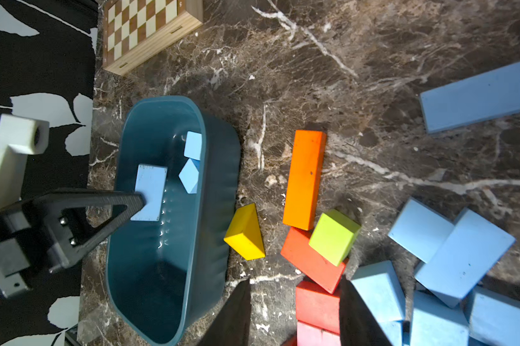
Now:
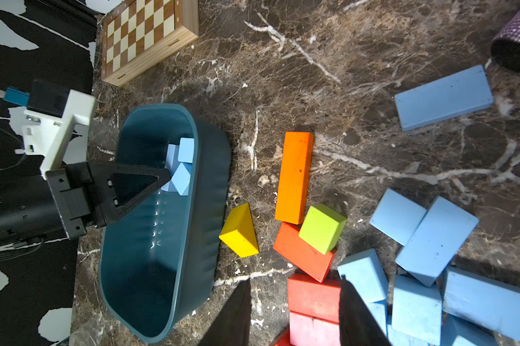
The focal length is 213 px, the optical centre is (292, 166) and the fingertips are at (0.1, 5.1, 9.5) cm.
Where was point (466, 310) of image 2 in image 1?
[495, 337]
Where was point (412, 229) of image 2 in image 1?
[437, 244]
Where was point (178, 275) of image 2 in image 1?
[189, 279]
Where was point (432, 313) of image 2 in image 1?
[457, 340]
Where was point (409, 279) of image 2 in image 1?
[429, 296]
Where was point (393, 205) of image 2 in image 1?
[415, 216]
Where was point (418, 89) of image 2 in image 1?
[448, 88]
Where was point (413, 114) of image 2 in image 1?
[441, 115]
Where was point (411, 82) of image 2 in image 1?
[439, 78]
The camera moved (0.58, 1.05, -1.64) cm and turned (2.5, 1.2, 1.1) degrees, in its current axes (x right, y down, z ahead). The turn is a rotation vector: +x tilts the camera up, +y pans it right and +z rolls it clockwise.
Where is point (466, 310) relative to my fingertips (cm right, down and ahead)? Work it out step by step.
Match in image 1: (495, 337)
Lens distortion: small
Without the rotation = (495, 337) rotated by (-2.5, -1.2, -1.1) degrees = (497, 345)
Shift in y = 345 - 310 = 35 px
Pixels from centre = 345 - 166 = 179 px
Depth = (focal length · move down - pixels from centre · move ahead) / shift = (213 · 1.05 - 179 · (-1.64)) / 35 = (223.65 - (-293.56)) / 35 = 517.21 / 35 = 14.8 cm
Right of the camera ≈ 12.1 cm
Down from the camera ≈ 9.4 cm
Offset = (right, down, depth) - fingertips = (12.1, 9.4, 14.8) - (0.1, 5.1, 9.5) = (12.0, 4.3, 5.3) cm
Is that point where the fingertips would close? no
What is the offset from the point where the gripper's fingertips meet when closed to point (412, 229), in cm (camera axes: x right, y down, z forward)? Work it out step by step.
Match in image 1: (437, 244)
Lens distortion: small
Without the rotation = (437, 244) rotated by (-2.5, -1.2, -1.1) degrees = (434, 251)
Shift in x = 434 - 412 = 22 px
Pixels from centre = 434 - 292 = 142 px
Depth = (focal length · move right - pixels from centre · move ahead) / shift = (213 · 0.58 - 142 · (-1.64)) / 22 = (123.54 - (-232.88)) / 22 = 356.42 / 22 = 16.2 cm
Right of the camera ≈ 9.1 cm
Down from the camera ≈ 4.5 cm
Offset = (right, down, depth) - fingertips = (9.1, 4.5, 16.2) - (0.1, 5.1, 9.5) = (9.0, -0.6, 6.7) cm
Is that point where the fingertips would close? no
